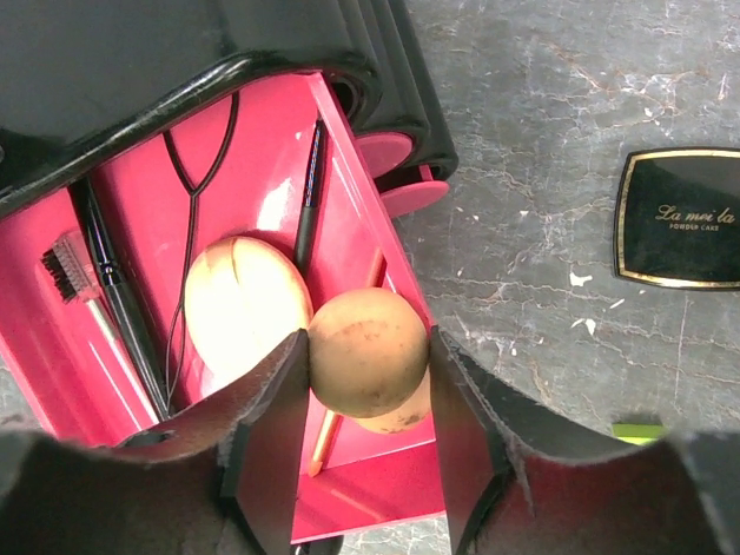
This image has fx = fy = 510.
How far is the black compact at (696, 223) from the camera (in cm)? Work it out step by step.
Physical span ≈ 6.6 cm
Edges: (692, 289), (701, 148)
Apparent span = √((701 − 692)² + (289 − 148)²) = 141 px
Distance = focal length × physical span ÷ apparent span = 510 × 6.6 ÷ 141 = 23.9 cm
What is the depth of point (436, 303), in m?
0.298
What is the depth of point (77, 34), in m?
0.147
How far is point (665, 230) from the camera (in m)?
0.239
